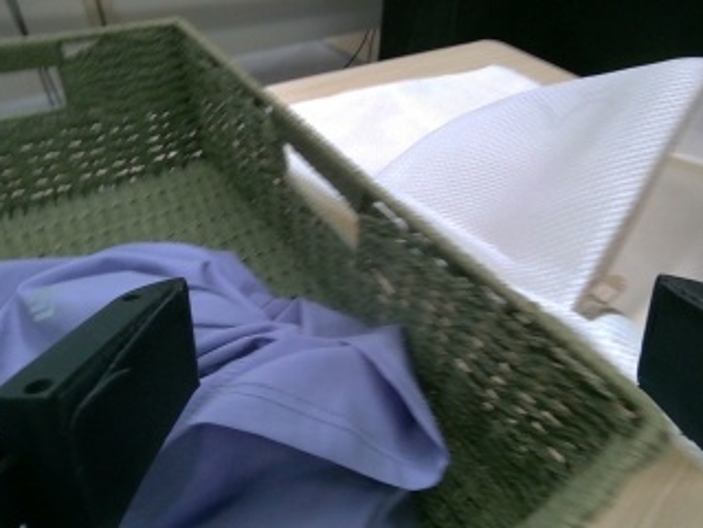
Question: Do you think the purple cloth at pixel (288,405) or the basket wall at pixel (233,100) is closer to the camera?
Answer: the purple cloth

